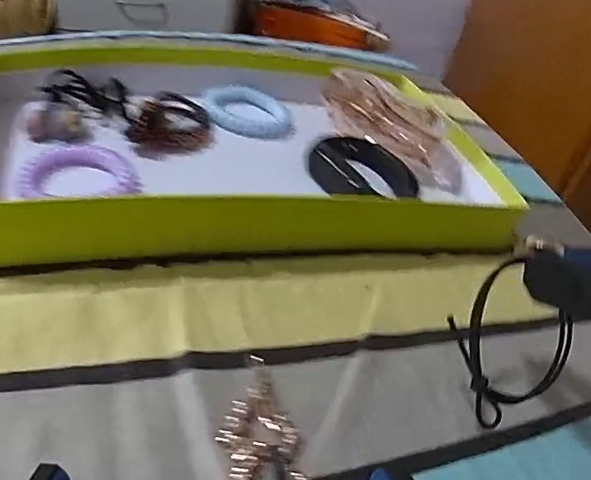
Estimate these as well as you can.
In the depth comparison of the surface at (276,469) and the surface at (537,245), the closer one is the surface at (276,469).
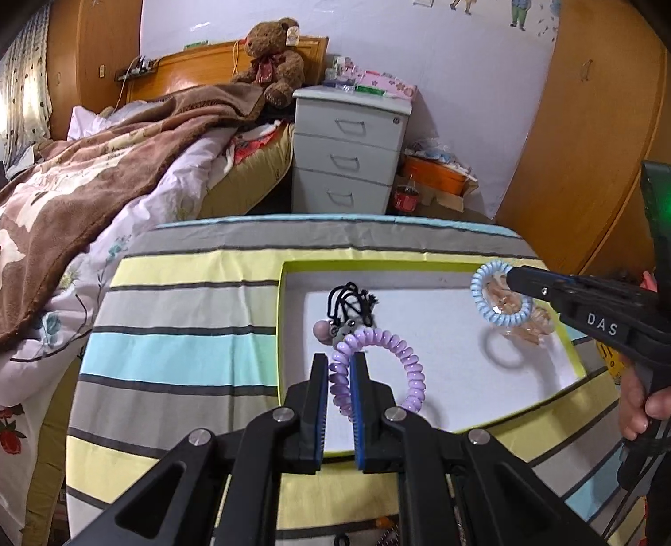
In the depth comparison of the surface at (228,191) and the surface at (221,72), the closer one is the surface at (228,191).
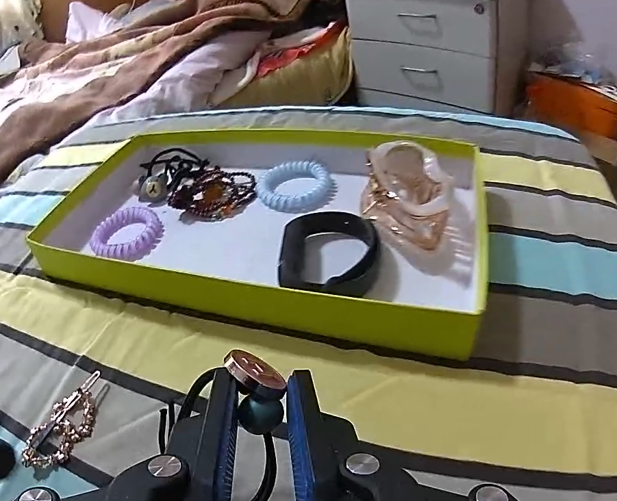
In the depth comparison of the surface at (164,14) and the surface at (477,36), the closer one is the surface at (477,36).
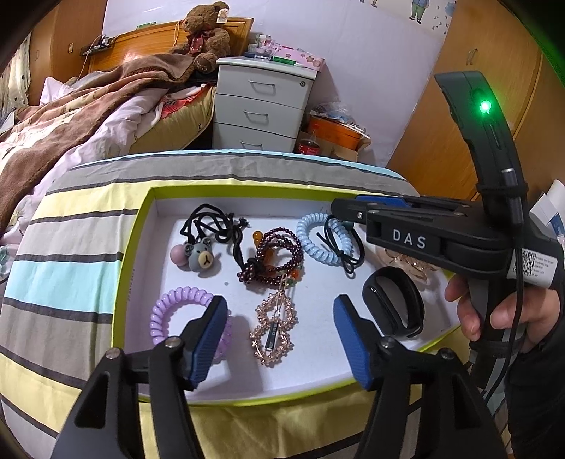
In the depth comparison of the surface at (268,62) and the surface at (330,326), the closer one is the surface at (330,326).
